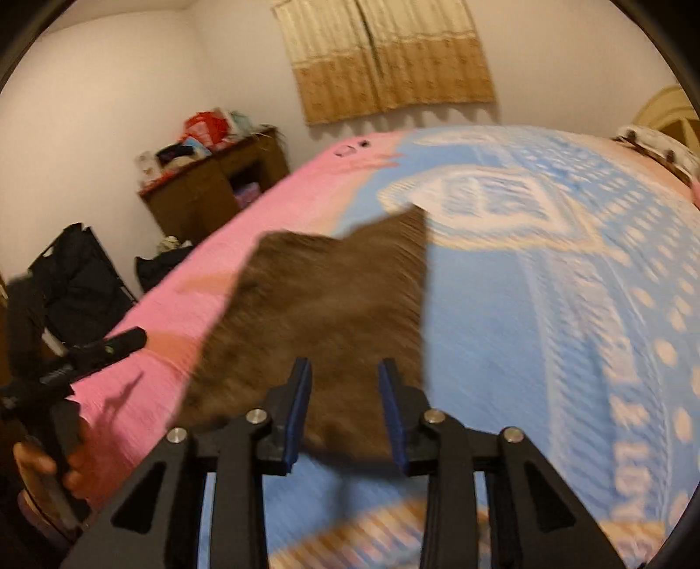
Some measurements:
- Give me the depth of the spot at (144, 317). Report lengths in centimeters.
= 34.2
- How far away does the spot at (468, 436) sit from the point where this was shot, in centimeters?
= 6.2
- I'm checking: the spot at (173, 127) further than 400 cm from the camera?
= no
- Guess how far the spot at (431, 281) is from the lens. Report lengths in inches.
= 9.7
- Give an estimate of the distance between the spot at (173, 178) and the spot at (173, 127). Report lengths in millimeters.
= 745
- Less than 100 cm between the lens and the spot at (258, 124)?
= no
